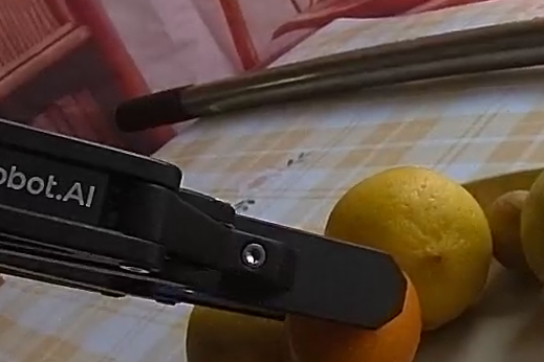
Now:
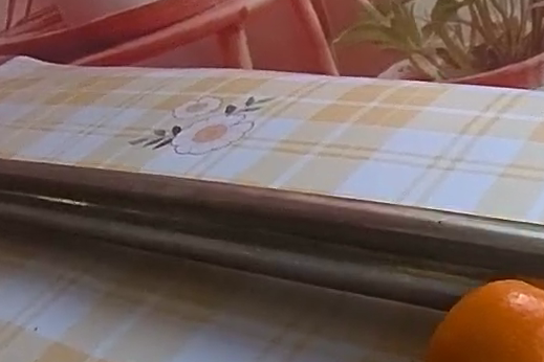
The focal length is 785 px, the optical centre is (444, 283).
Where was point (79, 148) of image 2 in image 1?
hidden
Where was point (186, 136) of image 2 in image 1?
out of view
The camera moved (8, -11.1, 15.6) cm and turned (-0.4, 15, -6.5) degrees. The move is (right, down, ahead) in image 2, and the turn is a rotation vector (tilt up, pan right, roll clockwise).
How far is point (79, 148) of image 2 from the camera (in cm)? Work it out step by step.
Match in image 1: hidden, so can't triangulate
Depth by eye ≈ 36.3 cm
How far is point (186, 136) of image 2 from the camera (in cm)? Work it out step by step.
Match in image 1: out of view, so can't triangulate
Depth by eye ≈ 35.2 cm
